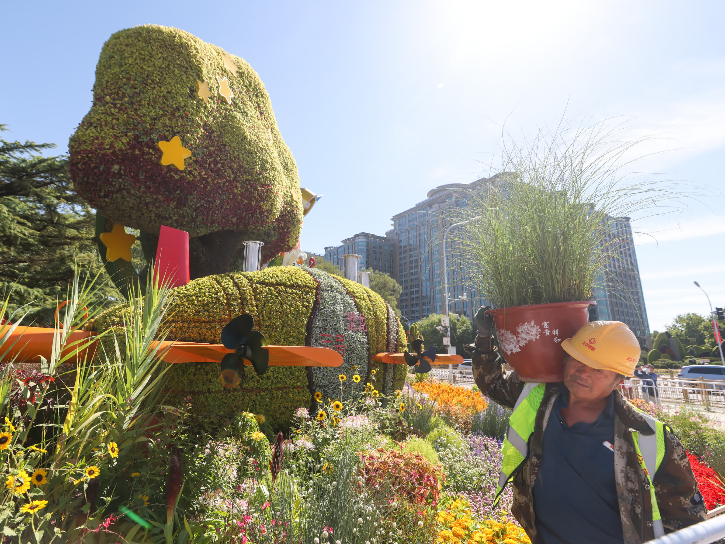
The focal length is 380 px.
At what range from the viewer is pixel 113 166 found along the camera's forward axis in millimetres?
4579

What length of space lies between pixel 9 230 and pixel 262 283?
25.5ft

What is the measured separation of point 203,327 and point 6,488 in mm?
2015

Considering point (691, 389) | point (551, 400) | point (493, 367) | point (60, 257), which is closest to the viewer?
point (551, 400)

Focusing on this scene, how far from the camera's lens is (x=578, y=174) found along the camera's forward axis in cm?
207

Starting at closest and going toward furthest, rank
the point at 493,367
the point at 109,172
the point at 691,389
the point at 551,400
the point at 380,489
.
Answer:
the point at 551,400 → the point at 493,367 → the point at 380,489 → the point at 109,172 → the point at 691,389

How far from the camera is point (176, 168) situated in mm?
4800

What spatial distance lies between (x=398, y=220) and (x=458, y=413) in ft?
97.6

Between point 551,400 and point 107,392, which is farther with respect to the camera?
point 107,392

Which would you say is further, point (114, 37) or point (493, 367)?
point (114, 37)

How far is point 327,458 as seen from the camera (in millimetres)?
3293

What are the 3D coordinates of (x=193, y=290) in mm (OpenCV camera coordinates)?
(-1665, 185, 3638)

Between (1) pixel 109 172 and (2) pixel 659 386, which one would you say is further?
(2) pixel 659 386

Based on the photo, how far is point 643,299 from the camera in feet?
10.2

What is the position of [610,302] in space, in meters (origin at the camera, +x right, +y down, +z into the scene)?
(1.63, 0.20, 2.53)

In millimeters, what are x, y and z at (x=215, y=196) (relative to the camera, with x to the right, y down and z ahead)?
(-2053, -1054, 5158)

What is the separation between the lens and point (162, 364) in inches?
126

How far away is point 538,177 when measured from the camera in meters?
2.11

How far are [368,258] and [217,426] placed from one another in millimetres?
54479

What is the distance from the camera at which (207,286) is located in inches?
147

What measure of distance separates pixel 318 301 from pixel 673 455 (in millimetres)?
3425

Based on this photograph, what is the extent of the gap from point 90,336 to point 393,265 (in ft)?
177

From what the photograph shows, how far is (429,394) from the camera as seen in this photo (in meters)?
7.05
